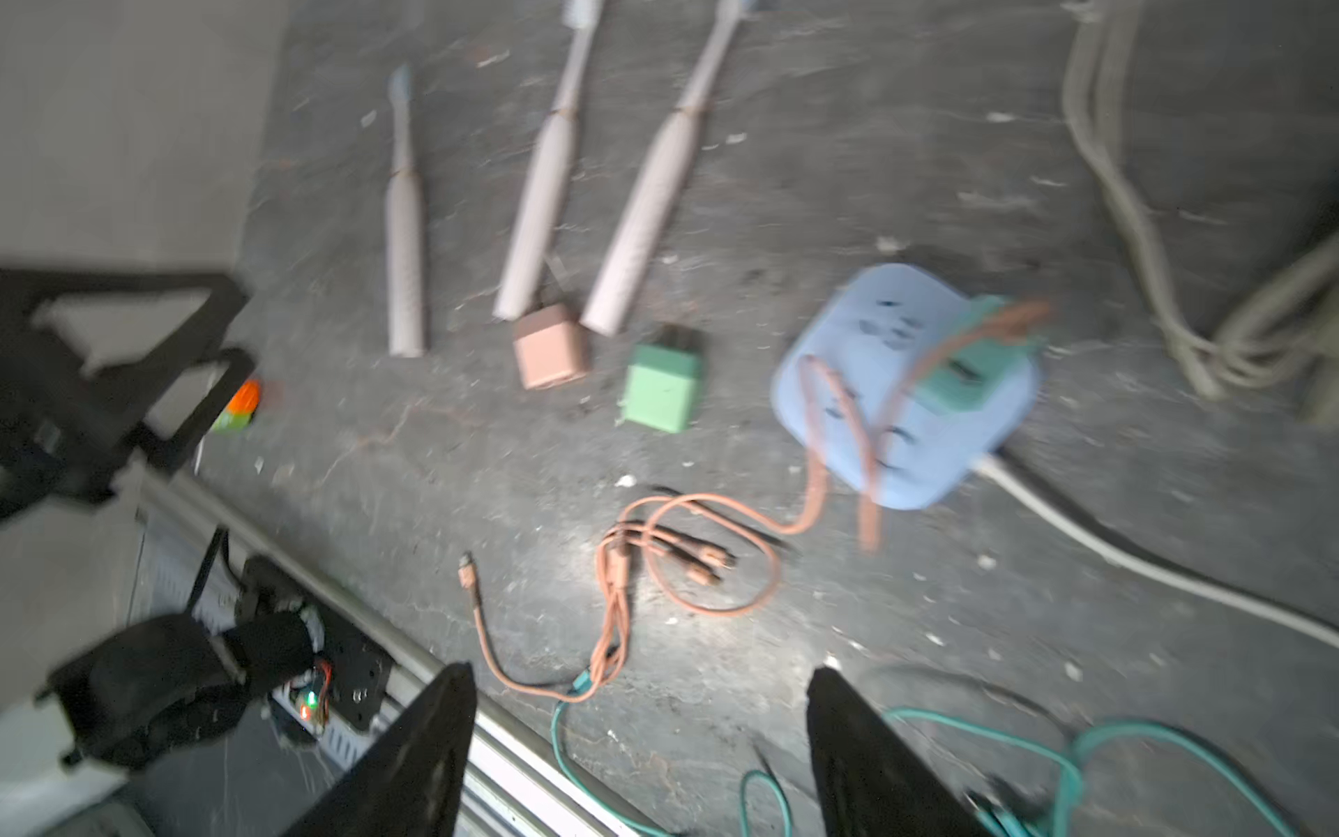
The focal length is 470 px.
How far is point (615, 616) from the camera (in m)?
0.316
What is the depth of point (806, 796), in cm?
27.6
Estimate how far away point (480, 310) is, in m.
0.363
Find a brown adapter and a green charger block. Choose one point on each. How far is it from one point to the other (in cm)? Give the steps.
Brown adapter: pixel (551, 353), depth ≈ 30.8 cm
Green charger block: pixel (657, 396), depth ≈ 28.0 cm
Offset in the image plane ≈ 7.5 cm
Depth offset = 30.8 − 28.0 = 2.8 cm
Total distance = √(offset in the image plane² + depth offset²) = √(7.5² + 2.8²) = 8.0 cm
